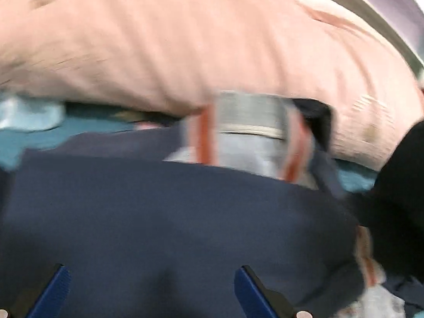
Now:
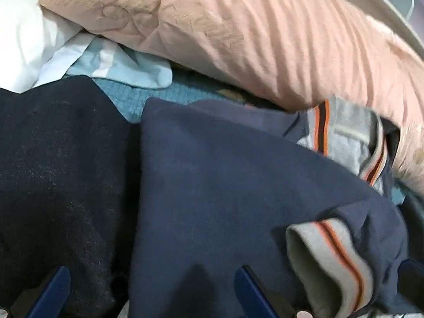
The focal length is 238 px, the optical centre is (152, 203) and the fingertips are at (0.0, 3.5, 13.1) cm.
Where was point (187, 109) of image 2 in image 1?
[49, 153]
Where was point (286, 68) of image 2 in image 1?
[161, 77]
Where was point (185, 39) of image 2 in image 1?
[56, 78]
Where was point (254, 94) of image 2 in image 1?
[145, 110]
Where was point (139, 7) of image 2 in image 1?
[14, 60]
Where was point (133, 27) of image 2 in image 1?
[16, 78]
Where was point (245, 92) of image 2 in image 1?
[136, 110]
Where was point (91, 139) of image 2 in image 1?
out of view
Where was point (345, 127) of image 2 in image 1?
[236, 124]
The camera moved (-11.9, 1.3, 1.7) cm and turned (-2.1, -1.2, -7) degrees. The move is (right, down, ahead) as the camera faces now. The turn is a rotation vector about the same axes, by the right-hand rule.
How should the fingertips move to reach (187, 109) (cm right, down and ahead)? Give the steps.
Match in image 1: (49, 153)
Lens distortion: too large to triangulate
Depth by eye ≈ 17.5 cm
Right of the camera ≈ 2.8 cm
Down from the camera ≈ -7.4 cm
From the fingertips = (right, down, depth) - fingertips = (2.8, -7.4, 17.5) - (0.0, 3.5, 13.1) = (2.8, -10.9, 4.4) cm
Between the fingers? no
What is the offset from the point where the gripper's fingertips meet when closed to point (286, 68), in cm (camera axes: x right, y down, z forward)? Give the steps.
Match in image 1: (161, 77)
Lens distortion: too large to triangulate
Depth by eye ≈ 20.3 cm
Right of the camera ≈ 14.9 cm
Down from the camera ≈ -15.1 cm
From the fingertips = (right, down, depth) - fingertips = (14.9, -15.1, 20.3) - (0.0, 3.5, 13.1) = (14.9, -18.6, 7.2) cm
Between the fingers? no
